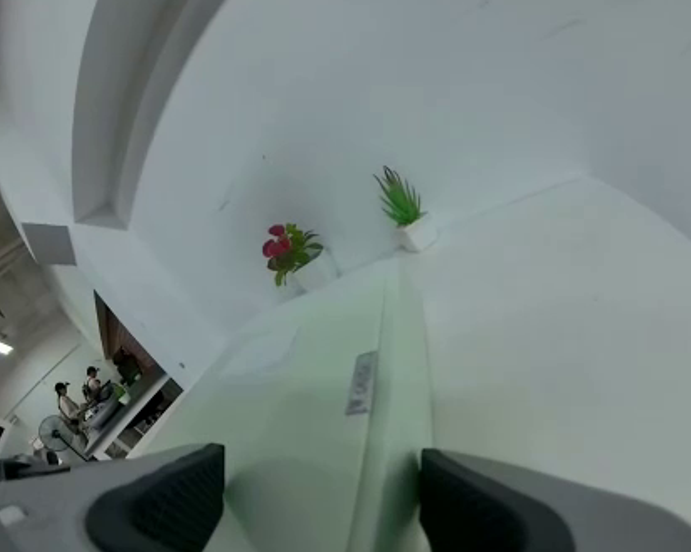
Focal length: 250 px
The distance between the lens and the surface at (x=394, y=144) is 38cm.
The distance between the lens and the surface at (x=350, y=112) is 38cm.
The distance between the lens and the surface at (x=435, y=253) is 36cm.
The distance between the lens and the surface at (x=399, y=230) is 40cm.
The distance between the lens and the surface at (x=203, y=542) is 5cm.
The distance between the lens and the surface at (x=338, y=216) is 48cm.
